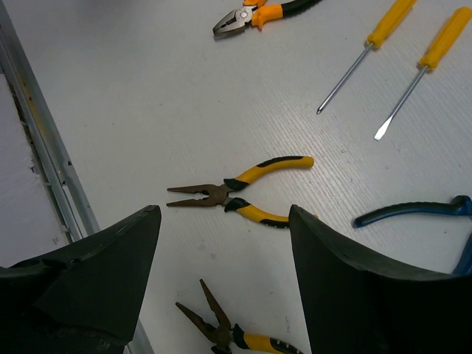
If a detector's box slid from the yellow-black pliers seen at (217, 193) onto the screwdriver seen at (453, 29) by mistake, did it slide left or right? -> right
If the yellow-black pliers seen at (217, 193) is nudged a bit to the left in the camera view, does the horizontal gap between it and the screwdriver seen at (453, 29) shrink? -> no
